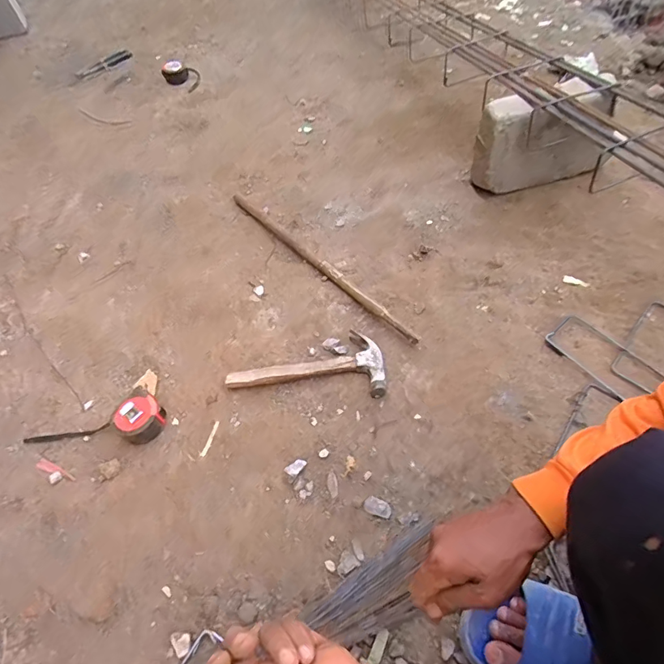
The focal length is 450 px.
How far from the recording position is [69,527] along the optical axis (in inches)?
26.19

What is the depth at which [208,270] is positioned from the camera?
0.955 m

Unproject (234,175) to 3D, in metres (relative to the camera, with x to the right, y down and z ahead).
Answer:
(-0.246, -0.396, 1.152)

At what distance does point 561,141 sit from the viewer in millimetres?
921

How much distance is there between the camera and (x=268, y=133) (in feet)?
4.113

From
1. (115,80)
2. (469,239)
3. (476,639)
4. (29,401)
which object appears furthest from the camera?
(115,80)

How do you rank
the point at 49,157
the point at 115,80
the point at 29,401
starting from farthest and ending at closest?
the point at 115,80, the point at 49,157, the point at 29,401

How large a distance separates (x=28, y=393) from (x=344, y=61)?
130.4 cm

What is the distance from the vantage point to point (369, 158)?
1.118 m

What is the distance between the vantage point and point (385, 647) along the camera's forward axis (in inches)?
21.73

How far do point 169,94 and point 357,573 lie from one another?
1.433 metres

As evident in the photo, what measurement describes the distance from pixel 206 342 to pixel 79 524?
0.338 m

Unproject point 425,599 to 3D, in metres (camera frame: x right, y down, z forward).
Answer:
(0.084, 0.237, 0.400)

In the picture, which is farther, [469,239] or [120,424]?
[469,239]

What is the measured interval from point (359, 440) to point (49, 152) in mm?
1194

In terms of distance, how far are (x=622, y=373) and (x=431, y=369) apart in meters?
0.316

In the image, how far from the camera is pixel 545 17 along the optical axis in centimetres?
152.7

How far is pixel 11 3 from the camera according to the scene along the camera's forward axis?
5.362ft

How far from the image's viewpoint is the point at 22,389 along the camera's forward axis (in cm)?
81.7

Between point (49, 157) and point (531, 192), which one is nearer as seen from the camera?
point (531, 192)

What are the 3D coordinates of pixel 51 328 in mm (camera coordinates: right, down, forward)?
(-537, -8, 885)

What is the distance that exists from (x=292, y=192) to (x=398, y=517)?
2.558 ft
